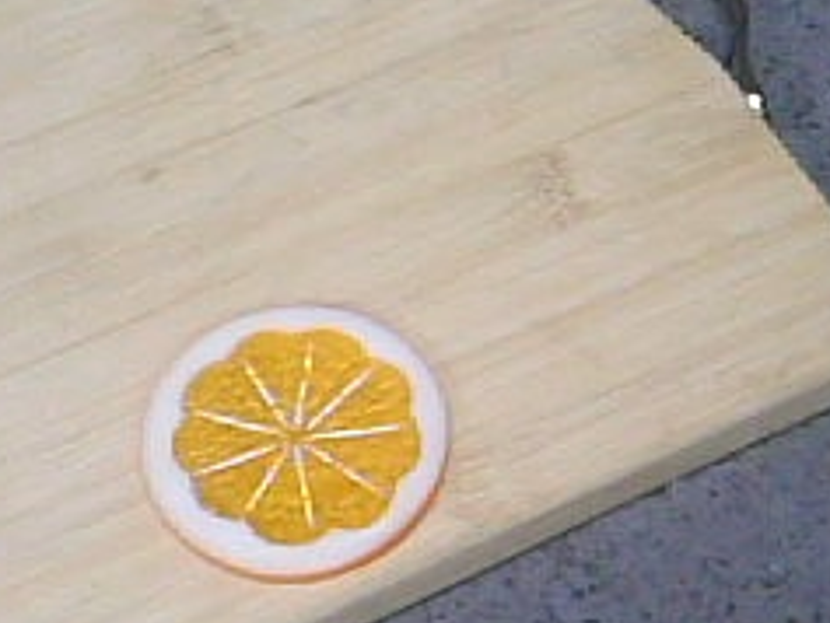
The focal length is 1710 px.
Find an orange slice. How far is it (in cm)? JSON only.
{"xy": [295, 432], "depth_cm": 32.7}
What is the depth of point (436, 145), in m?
0.370
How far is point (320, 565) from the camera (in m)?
0.309
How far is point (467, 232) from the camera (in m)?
0.356
